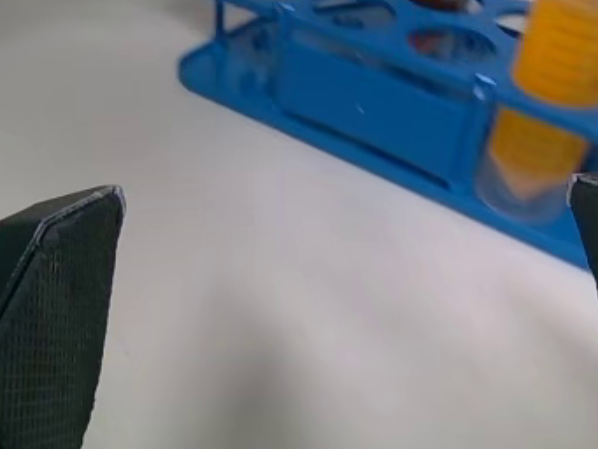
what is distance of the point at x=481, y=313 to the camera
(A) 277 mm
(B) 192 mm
(B)
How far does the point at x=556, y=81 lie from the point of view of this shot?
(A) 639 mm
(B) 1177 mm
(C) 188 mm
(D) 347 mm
(C)
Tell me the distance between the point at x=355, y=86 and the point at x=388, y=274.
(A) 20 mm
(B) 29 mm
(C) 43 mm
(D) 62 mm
(D)
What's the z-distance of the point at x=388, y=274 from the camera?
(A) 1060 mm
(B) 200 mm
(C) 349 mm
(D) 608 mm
(B)
